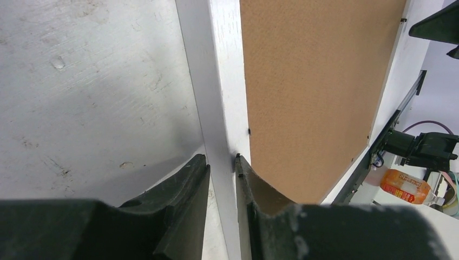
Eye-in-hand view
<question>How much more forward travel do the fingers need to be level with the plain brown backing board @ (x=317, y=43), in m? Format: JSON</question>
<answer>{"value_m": 0.099}</answer>
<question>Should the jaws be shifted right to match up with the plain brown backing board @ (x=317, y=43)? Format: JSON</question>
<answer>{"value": true}</answer>
